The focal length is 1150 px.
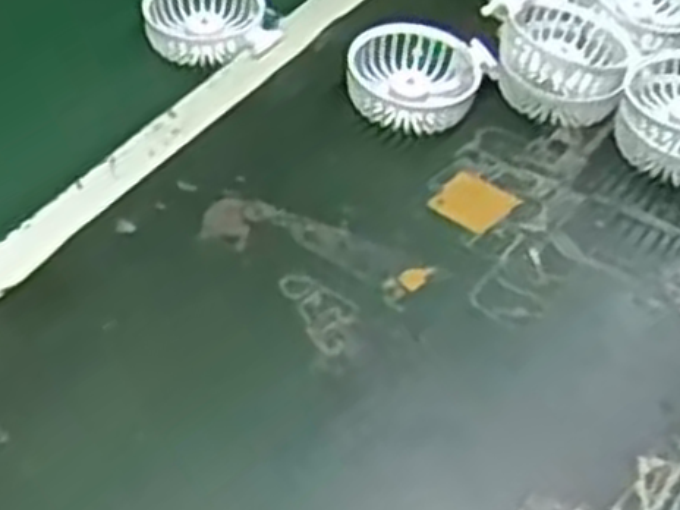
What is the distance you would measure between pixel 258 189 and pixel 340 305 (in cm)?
10.3

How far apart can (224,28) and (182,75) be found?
0.174ft

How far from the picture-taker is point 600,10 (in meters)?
0.803

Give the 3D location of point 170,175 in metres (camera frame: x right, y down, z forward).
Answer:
(-0.105, -0.049, 0.710)

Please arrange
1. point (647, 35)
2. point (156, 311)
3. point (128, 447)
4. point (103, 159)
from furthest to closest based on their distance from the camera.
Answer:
1. point (647, 35)
2. point (103, 159)
3. point (156, 311)
4. point (128, 447)

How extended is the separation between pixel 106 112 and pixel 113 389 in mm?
250

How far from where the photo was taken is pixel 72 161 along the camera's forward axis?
73.9cm

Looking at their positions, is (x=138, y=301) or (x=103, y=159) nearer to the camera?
(x=138, y=301)

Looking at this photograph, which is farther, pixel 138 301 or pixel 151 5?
pixel 151 5

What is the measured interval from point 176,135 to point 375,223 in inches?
5.67

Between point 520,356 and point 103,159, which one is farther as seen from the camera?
point 103,159

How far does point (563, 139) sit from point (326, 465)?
0.307m

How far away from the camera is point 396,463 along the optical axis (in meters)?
0.593

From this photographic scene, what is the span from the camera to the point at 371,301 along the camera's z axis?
2.175 feet

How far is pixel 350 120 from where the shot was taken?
2.493 ft

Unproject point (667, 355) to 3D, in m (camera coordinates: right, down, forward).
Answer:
(0.183, 0.056, 0.657)

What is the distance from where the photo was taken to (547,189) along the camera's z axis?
29.15 inches

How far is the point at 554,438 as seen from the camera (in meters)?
0.611

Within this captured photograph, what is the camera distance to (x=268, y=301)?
0.660 m

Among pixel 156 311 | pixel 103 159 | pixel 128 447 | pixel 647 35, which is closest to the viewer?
pixel 128 447

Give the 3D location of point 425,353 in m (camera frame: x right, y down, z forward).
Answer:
(0.047, 0.054, 0.640)

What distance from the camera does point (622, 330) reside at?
0.664m
